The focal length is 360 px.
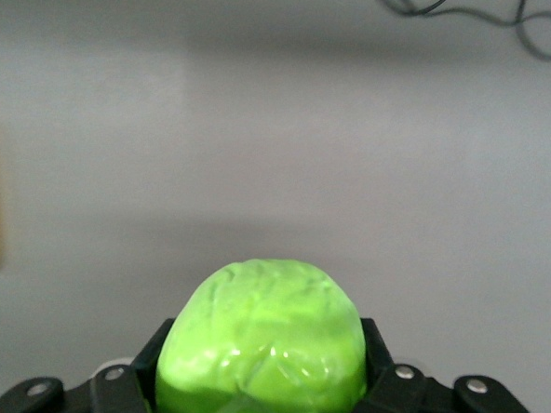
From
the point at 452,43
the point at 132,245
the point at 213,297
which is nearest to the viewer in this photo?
the point at 213,297

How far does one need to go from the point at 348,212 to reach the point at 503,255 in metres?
0.23

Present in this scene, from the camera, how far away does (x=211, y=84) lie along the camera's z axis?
52.1 centimetres

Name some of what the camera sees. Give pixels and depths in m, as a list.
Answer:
- apple [262, 353]: 0.109 m

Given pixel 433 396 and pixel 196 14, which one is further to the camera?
pixel 196 14

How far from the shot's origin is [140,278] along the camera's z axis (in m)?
0.59

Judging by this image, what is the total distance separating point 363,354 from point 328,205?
412 mm

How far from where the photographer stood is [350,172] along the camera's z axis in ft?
1.70

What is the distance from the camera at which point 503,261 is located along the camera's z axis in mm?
512

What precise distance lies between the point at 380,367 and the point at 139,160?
51.9 cm

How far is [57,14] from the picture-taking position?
0.53m

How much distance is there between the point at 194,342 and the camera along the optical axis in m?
0.12

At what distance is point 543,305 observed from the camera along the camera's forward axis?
0.52 meters

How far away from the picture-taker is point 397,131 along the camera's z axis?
49.8 cm

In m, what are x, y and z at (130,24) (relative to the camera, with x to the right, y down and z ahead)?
(-0.207, -0.261, 0.520)

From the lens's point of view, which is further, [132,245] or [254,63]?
[132,245]

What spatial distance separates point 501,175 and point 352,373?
1.592 ft

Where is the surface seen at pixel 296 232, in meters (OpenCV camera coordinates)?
(0.032, 0.039, 0.545)
